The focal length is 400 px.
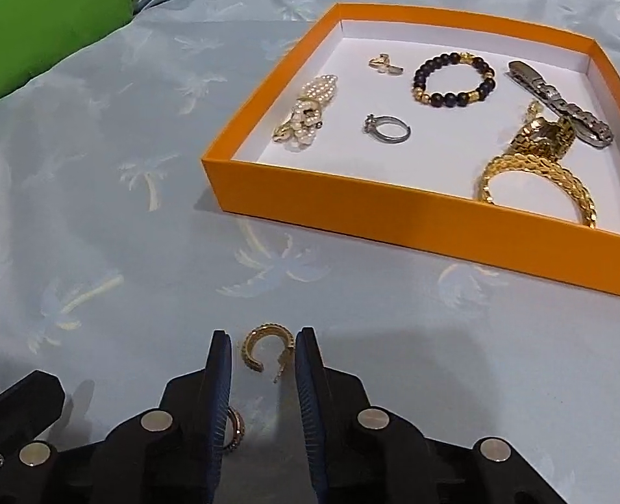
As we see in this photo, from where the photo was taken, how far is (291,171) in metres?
0.144

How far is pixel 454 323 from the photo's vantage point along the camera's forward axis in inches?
5.27

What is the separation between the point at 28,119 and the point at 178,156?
0.710 ft

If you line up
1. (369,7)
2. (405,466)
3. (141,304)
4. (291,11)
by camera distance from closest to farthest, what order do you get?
(405,466) → (141,304) → (369,7) → (291,11)

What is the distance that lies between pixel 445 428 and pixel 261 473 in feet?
0.189

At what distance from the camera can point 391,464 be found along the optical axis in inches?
2.59

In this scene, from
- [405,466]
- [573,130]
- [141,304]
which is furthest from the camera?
[573,130]

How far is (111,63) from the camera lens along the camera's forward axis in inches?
12.91

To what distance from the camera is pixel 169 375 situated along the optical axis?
13.2cm

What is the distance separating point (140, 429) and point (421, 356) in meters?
0.092

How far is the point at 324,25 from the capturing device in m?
0.258

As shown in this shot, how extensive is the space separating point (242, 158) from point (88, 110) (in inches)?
7.39

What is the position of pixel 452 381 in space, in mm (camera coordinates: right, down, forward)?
(47, 42, 121)

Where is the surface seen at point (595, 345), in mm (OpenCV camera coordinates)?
(106, 34, 118)

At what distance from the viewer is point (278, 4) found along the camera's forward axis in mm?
348

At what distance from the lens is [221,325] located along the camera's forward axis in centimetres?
14.4

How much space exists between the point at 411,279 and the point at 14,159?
11.99 inches

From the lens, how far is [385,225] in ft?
0.488

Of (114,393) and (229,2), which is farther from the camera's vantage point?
(229,2)

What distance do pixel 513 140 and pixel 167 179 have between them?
7.13 inches

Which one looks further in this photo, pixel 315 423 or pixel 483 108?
pixel 483 108

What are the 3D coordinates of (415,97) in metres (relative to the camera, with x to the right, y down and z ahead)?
(0.065, -0.091, 0.223)
